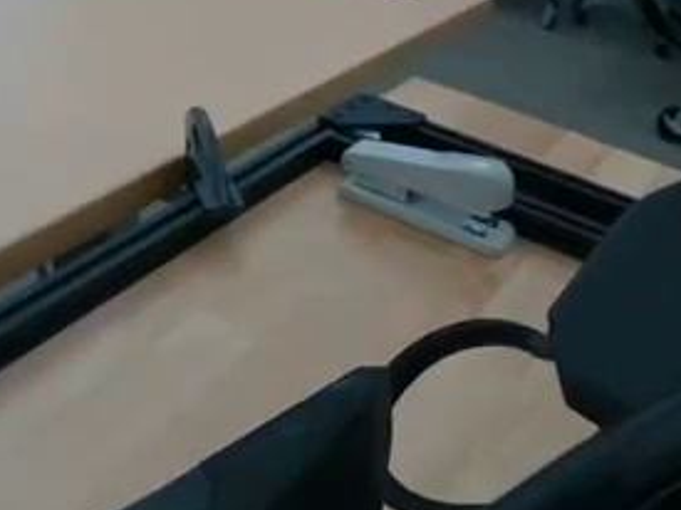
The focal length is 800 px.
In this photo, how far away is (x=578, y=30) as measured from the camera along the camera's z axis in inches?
107.12

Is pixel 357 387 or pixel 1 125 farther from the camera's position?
pixel 1 125

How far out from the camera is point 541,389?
1.314 feet

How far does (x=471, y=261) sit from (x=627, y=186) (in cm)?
15.6

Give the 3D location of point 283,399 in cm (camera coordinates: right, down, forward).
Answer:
(-2.5, 6.8, 38.9)

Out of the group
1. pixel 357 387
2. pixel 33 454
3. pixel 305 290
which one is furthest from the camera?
pixel 305 290

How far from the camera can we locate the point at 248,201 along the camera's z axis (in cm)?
51.5

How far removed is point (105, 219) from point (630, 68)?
2334 mm

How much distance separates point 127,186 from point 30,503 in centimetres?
23.6

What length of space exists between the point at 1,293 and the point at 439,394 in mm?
237

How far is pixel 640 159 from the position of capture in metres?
0.598

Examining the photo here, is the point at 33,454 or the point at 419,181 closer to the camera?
the point at 33,454

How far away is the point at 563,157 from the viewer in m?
0.591

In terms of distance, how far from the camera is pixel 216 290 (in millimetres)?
453

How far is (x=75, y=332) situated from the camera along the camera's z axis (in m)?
0.421

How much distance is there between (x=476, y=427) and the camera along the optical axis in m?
0.380

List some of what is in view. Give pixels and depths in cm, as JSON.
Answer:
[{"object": "stapler", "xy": [429, 194], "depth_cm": 50.6}]

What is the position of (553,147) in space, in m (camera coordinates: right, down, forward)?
(0.166, -0.084, 0.607)
